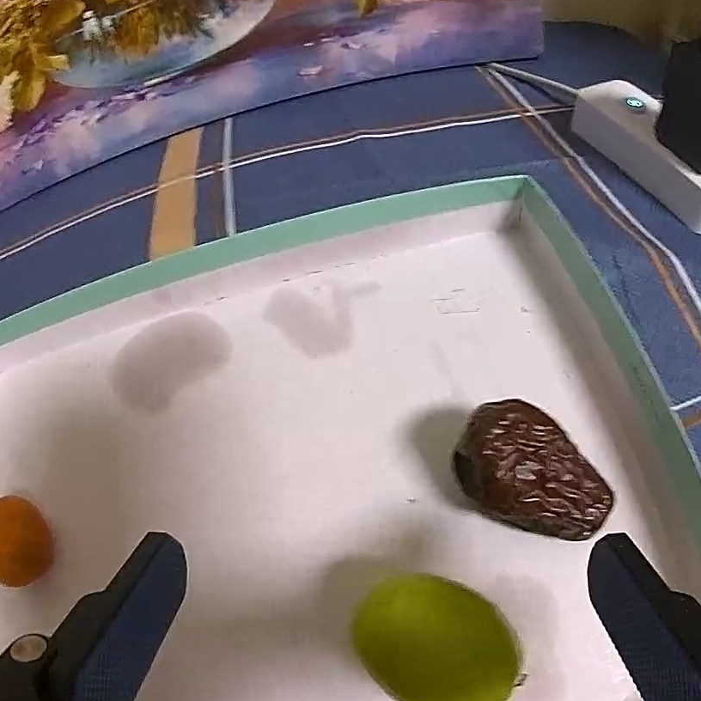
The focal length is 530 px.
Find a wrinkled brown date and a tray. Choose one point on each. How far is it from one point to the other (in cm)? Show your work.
Wrinkled brown date: at (533, 482), depth ≈ 15.1 cm
Tray: at (249, 250), depth ≈ 21.9 cm
Difference in the image plane ≈ 13.6 cm
Depth difference = 21.9 - 15.1 = 6.8 cm
Total distance = sqrt(difference in the image plane^2 + depth difference^2) = sqrt(13.6^2 + 6.8^2) = 15.2 cm
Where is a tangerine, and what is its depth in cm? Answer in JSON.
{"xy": [13, 542], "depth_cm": 15.6}
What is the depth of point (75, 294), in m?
0.210
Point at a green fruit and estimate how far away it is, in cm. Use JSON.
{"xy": [435, 649], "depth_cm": 12.2}
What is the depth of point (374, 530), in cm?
17.5
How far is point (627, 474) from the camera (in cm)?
17.5
